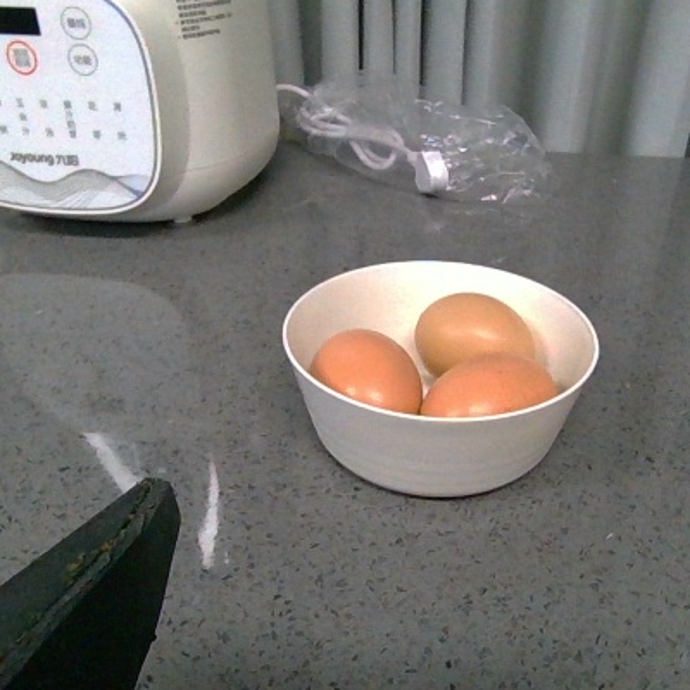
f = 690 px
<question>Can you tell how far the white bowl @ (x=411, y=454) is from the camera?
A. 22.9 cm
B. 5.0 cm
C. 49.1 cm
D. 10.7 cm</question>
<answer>A</answer>
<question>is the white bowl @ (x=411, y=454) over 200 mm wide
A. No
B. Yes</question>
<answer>A</answer>
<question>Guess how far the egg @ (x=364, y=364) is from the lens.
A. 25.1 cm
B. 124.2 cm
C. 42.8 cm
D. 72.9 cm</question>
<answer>A</answer>
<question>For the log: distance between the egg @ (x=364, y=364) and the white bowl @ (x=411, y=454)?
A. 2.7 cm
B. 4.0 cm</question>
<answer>B</answer>
